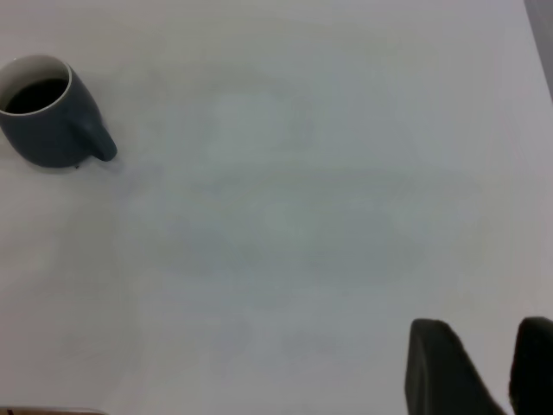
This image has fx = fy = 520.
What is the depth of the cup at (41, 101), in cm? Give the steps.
Real size ≈ 11.2 cm
Opposite edges: (21, 58), (71, 165)
Size in the image = sqrt((71 - 21)^2 + (165 - 58)^2) = 118 px
Distance from the camera = focal length * real size / size in the image = 520 * 11.2 / 118 = 49.4 cm
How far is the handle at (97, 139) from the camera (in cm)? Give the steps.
Real size ≈ 5.0 cm
Opposite edges: (82, 117), (111, 158)
Size in the image = sqrt((111 - 82)^2 + (158 - 117)^2) = 50 px
Distance from the camera = focal length * real size / size in the image = 520 * 5.0 / 50 = 52.0 cm
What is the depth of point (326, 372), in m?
0.45
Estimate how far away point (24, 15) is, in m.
0.64
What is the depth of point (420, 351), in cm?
11.0
